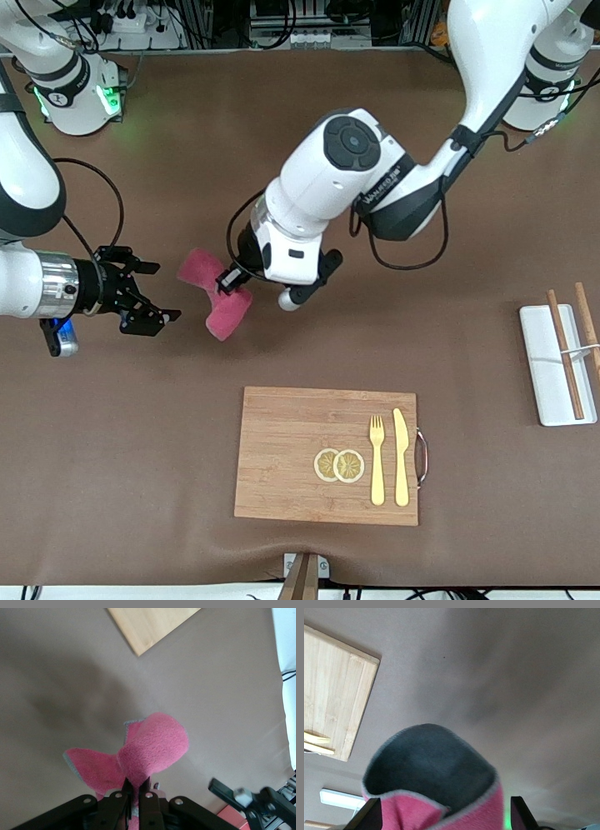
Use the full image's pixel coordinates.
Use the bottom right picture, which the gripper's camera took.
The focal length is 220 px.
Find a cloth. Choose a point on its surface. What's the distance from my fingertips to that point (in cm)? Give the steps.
Where the fingertips would meet: at (446, 800), depth ≈ 16.4 cm
Cloth: at (429, 767), depth ≈ 23.3 cm
Forward = object depth - fingertip depth = 23.3 - 16.4 = 6.9 cm
Right of the fingertips ≈ -2.3 cm
Down from the fingertips ≈ -0.9 cm
Distance = √(forward² + right² + down²) = √(6.9² + (-2.3)² + (-0.9)²) = 7.3 cm
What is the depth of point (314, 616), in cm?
30.7
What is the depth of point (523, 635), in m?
0.310
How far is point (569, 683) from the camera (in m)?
0.365
